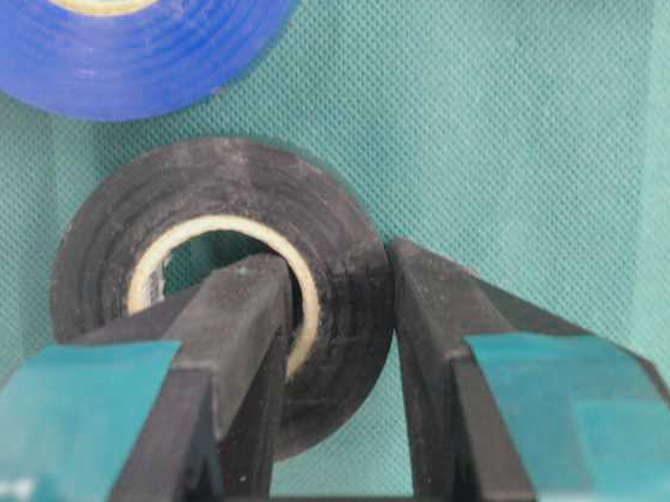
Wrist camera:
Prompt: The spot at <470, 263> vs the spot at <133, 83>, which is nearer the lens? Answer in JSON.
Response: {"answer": "spot at <133, 83>"}

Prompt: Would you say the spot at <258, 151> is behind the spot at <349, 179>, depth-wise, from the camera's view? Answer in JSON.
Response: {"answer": false}

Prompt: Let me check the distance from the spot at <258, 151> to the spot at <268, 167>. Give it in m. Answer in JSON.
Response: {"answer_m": 0.003}

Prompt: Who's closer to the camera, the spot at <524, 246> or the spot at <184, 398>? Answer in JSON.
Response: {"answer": "spot at <184, 398>"}

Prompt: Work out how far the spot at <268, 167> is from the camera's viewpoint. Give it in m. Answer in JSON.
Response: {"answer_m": 0.131}

